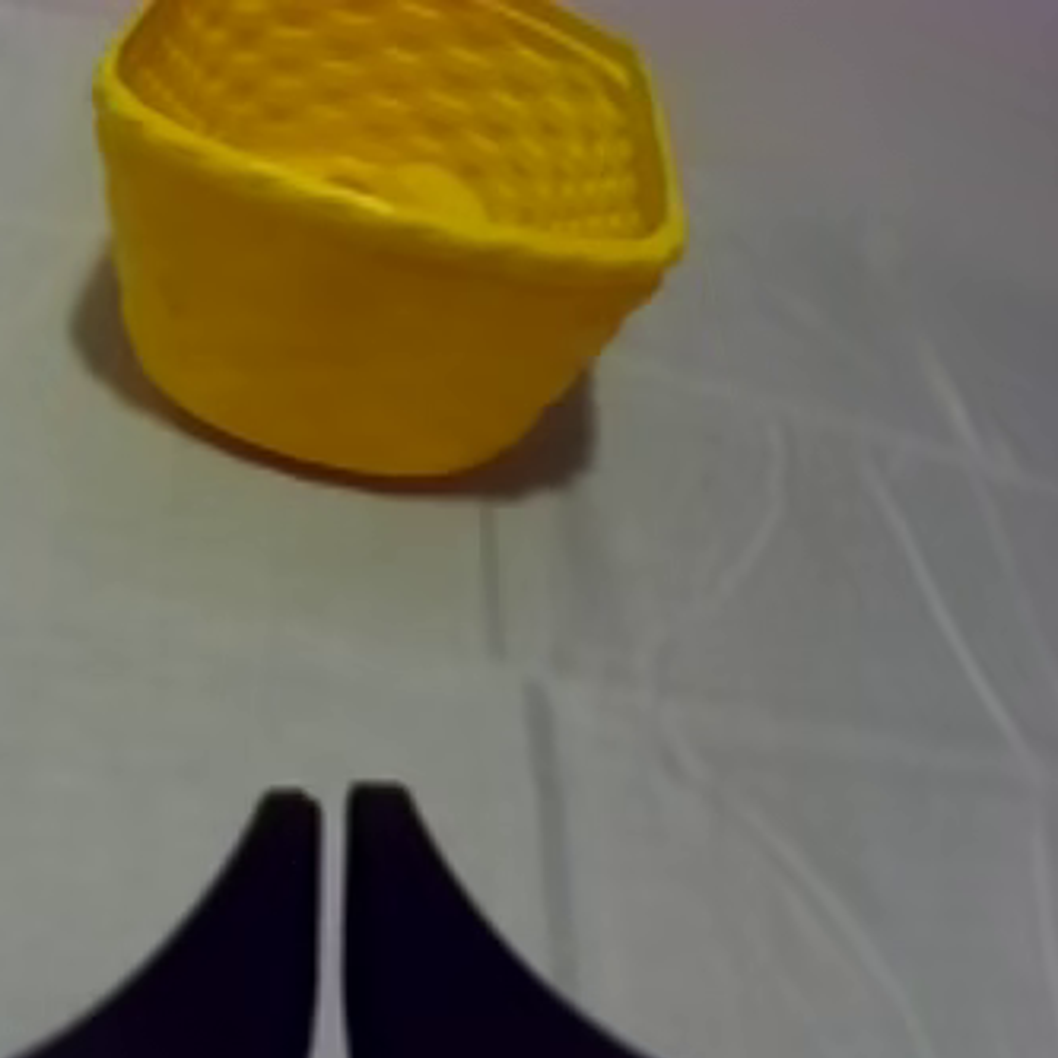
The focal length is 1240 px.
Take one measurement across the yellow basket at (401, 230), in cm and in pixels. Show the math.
True size ≈ 16.3 cm
Opposite edges: (115, 238), (681, 238)
Apparent size = 681 - 115 = 566 px
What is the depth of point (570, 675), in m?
0.36
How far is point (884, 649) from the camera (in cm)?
41.7
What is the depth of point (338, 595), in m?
0.36
